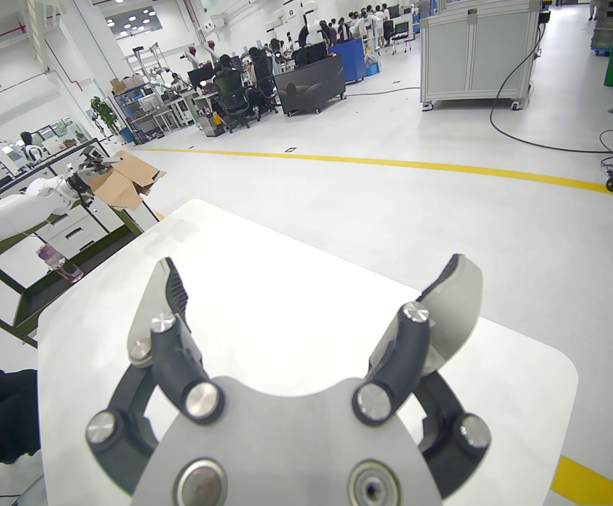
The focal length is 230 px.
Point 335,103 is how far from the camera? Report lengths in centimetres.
about 378.8cm
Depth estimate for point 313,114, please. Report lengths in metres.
about 3.623m
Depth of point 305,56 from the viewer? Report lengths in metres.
about 3.208m
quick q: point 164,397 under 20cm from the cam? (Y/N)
N
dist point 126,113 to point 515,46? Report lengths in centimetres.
about 527.5cm
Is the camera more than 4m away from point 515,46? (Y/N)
N
